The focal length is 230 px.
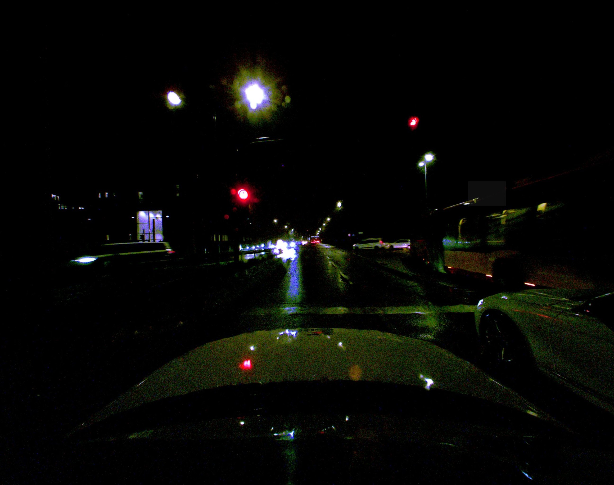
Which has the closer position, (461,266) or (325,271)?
(461,266)

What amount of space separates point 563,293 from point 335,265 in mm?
12248

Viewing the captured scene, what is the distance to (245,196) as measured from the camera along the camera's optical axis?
28.9 feet

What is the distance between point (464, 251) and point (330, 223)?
203 ft

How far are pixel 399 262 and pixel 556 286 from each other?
41.4 ft

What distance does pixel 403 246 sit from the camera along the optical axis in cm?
3490

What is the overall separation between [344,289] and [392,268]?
6.11 meters

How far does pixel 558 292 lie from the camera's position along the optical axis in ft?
8.08

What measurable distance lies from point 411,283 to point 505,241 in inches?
118

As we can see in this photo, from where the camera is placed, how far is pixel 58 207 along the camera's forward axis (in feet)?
9.97

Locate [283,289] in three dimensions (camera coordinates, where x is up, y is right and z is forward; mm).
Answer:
(-1559, -905, 7588)

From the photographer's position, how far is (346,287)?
302 inches

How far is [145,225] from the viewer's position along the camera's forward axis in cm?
2802

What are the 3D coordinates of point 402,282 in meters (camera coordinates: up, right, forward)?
(-1.49, 3.28, 8.28)

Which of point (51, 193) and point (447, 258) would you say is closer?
point (51, 193)

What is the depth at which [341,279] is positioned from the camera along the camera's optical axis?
9356 millimetres

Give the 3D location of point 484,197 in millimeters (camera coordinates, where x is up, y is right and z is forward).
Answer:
(1303, 5174, 6878)

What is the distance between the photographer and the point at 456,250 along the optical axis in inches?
329

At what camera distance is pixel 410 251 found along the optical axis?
19.8 meters

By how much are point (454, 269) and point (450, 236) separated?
1.30m

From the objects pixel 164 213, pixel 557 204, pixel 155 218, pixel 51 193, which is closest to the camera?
pixel 51 193

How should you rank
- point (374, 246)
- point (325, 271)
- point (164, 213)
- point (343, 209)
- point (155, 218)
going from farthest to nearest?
point (343, 209), point (164, 213), point (374, 246), point (155, 218), point (325, 271)

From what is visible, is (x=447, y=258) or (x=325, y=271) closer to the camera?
(x=447, y=258)
